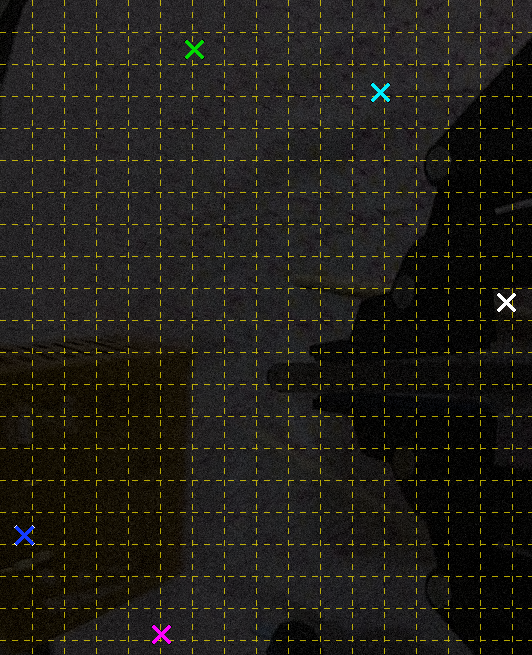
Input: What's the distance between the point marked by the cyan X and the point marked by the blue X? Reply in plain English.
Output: approx 25.0 cm
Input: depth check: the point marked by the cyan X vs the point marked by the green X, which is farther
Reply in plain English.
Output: That would be the point marked by the green X.
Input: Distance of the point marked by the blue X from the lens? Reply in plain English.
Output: The depth is 14.7 cm.
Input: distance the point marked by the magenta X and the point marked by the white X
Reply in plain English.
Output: Somewhere around 31.8 cm.
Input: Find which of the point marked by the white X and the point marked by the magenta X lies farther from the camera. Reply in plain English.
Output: The point marked by the magenta X is further away.
